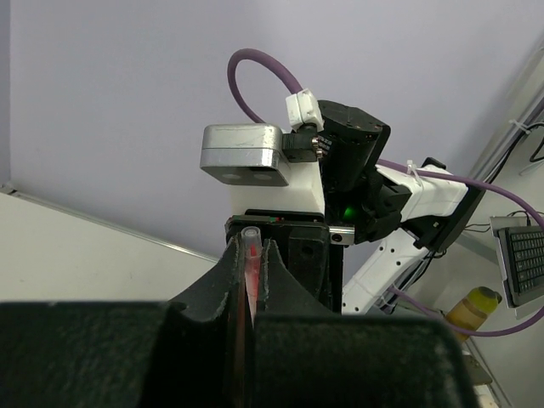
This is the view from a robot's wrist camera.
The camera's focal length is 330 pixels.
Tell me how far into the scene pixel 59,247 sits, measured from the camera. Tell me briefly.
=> The camera sees pixel 59,247 at a depth of 0.678 m.
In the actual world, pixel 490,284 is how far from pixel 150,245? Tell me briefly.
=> distance from pixel 490,284 to pixel 150,245 is roughly 0.884 m
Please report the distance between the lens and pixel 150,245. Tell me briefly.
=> The z-distance from the camera to pixel 150,245 is 0.787 m.
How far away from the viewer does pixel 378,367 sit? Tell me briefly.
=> The distance from the camera to pixel 378,367 is 0.031 m.
